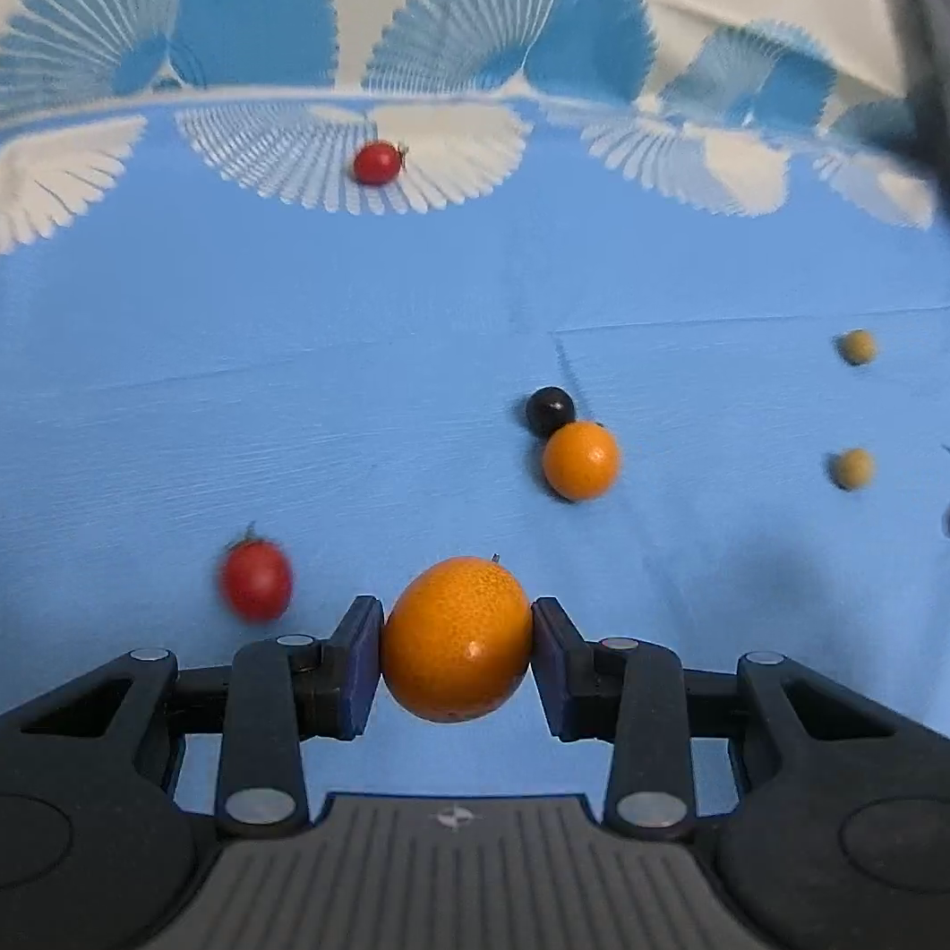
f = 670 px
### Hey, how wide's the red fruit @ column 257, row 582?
3.3 centimeters

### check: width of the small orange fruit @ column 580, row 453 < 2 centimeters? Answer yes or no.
No

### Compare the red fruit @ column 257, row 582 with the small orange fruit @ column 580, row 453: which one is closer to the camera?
The red fruit

